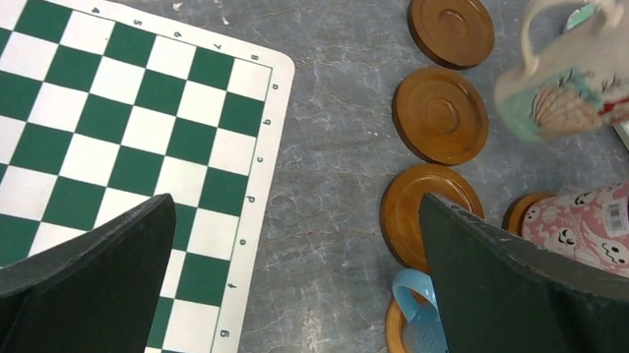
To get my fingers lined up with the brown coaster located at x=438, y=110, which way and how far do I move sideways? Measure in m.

Roughly 0.147 meters to the right for the brown coaster located at x=438, y=110.

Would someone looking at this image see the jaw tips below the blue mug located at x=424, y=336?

No.

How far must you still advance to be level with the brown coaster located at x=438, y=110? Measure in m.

About 0.239 meters along the axis.

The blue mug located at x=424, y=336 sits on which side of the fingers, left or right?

Right for the blue mug located at x=424, y=336.

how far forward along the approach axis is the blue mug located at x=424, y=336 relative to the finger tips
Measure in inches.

Roughly 0.5 inches ahead of the tips.

